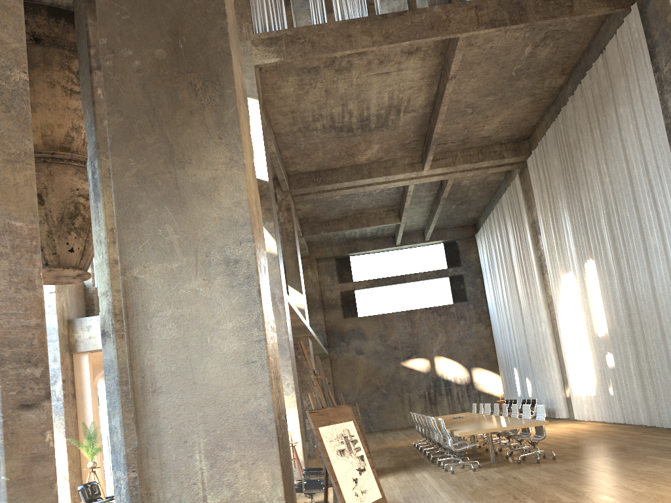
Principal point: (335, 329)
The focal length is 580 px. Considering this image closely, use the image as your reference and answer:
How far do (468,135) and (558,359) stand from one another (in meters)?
7.94

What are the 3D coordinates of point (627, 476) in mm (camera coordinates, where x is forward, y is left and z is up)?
(8133, -4123, -2079)

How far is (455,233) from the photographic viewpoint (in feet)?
92.6

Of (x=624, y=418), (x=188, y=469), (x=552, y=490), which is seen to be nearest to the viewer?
(x=188, y=469)

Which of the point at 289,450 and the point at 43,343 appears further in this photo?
the point at 289,450

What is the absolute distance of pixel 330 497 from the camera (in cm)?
985

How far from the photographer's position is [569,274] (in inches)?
666

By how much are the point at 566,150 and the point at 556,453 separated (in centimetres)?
885

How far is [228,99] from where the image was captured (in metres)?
4.69

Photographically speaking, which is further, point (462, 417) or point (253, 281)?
point (462, 417)

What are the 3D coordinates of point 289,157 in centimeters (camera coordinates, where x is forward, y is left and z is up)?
(1806, 143, 539)

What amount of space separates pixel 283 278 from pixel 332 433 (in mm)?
7743

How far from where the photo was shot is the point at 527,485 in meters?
8.46

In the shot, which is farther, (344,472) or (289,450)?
(289,450)

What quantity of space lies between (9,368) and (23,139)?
1.64m

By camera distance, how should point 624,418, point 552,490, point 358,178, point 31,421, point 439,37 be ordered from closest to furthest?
point 31,421 < point 552,490 < point 439,37 < point 624,418 < point 358,178

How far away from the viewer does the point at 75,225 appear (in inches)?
282

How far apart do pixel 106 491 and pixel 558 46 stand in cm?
4447

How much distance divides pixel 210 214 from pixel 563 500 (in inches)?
218

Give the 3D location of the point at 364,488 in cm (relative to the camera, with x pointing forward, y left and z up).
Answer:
(451, -22, -125)

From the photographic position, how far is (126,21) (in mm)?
4813

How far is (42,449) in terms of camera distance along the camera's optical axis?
3.80 metres

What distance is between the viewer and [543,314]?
1961cm
